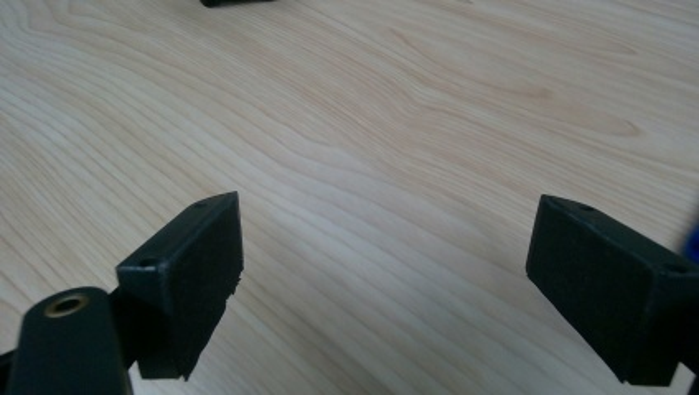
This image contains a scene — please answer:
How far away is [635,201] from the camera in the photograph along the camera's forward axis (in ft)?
0.47

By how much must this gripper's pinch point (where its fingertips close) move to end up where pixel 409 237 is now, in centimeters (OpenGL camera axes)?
(1.4, -0.9, -2.4)

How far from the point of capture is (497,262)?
0.426 feet

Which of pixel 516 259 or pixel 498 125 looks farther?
pixel 498 125

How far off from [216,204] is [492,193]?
10.9 cm

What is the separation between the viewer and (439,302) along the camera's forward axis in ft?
0.40

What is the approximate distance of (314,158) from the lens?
0.16 meters

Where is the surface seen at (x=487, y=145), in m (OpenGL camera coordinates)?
(0.063, 0.023, -0.162)

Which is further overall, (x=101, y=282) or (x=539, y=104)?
(x=539, y=104)

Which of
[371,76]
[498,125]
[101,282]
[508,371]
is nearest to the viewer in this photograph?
[508,371]

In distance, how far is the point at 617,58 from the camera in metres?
0.20

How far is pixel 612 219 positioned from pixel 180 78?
0.671 feet

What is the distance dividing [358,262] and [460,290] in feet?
0.12

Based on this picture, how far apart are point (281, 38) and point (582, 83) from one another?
16.9cm

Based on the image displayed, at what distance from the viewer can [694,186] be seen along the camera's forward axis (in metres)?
0.15

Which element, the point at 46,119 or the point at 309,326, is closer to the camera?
the point at 309,326

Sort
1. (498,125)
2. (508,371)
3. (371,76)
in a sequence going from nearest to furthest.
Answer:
(508,371), (498,125), (371,76)

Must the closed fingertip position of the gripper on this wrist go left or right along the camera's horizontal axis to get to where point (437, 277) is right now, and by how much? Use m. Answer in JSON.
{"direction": "right", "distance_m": 0.023}

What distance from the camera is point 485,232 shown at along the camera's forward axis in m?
0.14

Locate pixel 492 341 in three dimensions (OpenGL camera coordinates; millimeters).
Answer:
(46, -46, -114)

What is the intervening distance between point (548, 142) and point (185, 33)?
21.6 centimetres

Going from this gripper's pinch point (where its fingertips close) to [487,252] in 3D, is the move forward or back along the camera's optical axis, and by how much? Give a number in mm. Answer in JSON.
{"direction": "forward", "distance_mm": 20}

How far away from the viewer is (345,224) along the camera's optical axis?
14.1 centimetres

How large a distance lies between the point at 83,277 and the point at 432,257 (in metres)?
0.13

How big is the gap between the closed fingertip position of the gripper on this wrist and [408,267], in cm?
2.9

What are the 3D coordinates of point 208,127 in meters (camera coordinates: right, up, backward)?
(-0.068, 0.034, -0.174)

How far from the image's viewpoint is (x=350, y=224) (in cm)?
14.0
